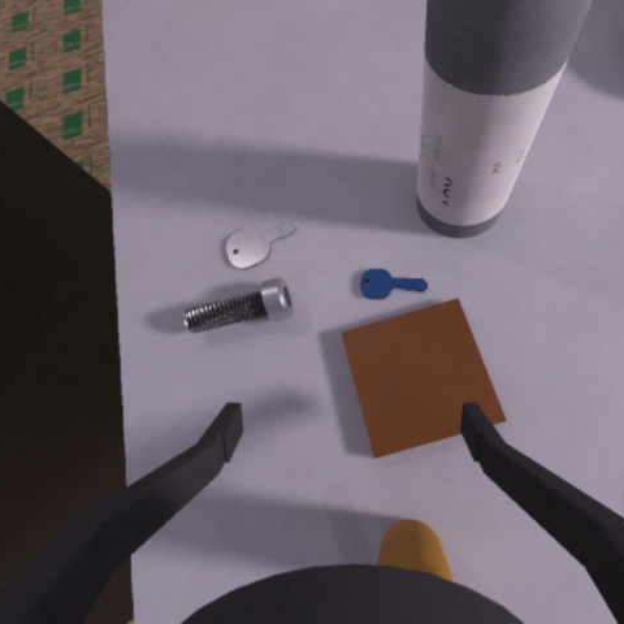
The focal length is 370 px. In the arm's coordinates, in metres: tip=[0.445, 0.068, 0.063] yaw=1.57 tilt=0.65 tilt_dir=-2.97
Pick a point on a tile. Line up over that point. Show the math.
Tile: pixel (417, 377)
Spot straight below the gripper: (364, 421)
Offset right in the image ≈ 0.030 m
Offset up in the image ≈ 0.021 m
Image right, in the arm's axes = (cos(yaw), sin(yaw)) = (cos(1.57), sin(1.57)) = (0.001, 1.000)
Image up, in the arm's axes = (-sin(yaw), cos(yaw)) = (-1.000, 0.001)
Move = offset right × image right + offset up × image up = 0.030 × (0.001, 1.000) + 0.021 × (-1.000, 0.001) = (-0.021, 0.030) m
Goal = tip + move = (0.445, 0.068) + (-0.021, 0.030) = (0.424, 0.098) m
Length of the move = √((-0.021)² + 0.030²) = 0.037 m
Already lined up (within 0.02 m)? 0.037 ≥ 0.02, so no
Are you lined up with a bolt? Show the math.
Bolt: pixel (242, 307)
Spot straight below the gripper: (364, 421)
Offset right in the image ≈ -0.067 m
Offset up in the image ≈ 0.062 m
Image right, in the arm's axes = (cos(yaw), sin(yaw)) = (cos(1.57), sin(1.57)) = (0.001, 1.000)
Image up, in the arm's axes = (-sin(yaw), cos(yaw)) = (-1.000, 0.001)
Move = offset right × image right + offset up × image up = -0.067 × (0.001, 1.000) + 0.062 × (-1.000, 0.001) = (-0.062, -0.067) m
Goal = tip + move = (0.445, 0.068) + (-0.062, -0.067) = (0.383, 0.001) m
Length of the move = √((-0.062)² + (-0.067)²) = 0.091 m
Lined up (within 0.02 m)? 0.091 ≥ 0.02, so no
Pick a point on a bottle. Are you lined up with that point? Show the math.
Bottle: pixel (485, 102)
Spot straight below the gripper: (364, 421)
Offset right in the image ≈ 0.056 m
Offset up in the image ≈ 0.108 m
Image right, in the arm's axes = (cos(yaw), sin(yaw)) = (cos(1.57), sin(1.57)) = (0.001, 1.000)
Image up, in the arm's axes = (-sin(yaw), cos(yaw)) = (-1.000, 0.001)
Move = offset right × image right + offset up × image up = 0.056 × (0.001, 1.000) + 0.108 × (-1.000, 0.001) = (-0.108, 0.056) m
Goal = tip + move = (0.445, 0.068) + (-0.108, 0.056) = (0.337, 0.124) m
Length of the move = √((-0.108)² + 0.056²) = 0.122 m
Lined up (within 0.02 m)? 0.122 ≥ 0.02, so no
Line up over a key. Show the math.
Key: pixel (388, 284)
Spot straight below the gripper: (364, 421)
Offset right in the image ≈ 0.016 m
Offset up in the image ≈ 0.078 m
Image right, in the arm's axes = (cos(yaw), sin(yaw)) = (cos(1.57), sin(1.57)) = (0.001, 1.000)
Image up, in the arm's axes = (-sin(yaw), cos(yaw)) = (-1.000, 0.001)
Move = offset right × image right + offset up × image up = 0.016 × (0.001, 1.000) + 0.078 × (-1.000, 0.001) = (-0.078, 0.016) m
Goal = tip + move = (0.445, 0.068) + (-0.078, 0.016) = (0.367, 0.084) m
Length of the move = √((-0.078)² + 0.016²) = 0.080 m
Already lined up (within 0.02 m)? 0.080 ≥ 0.02, so no
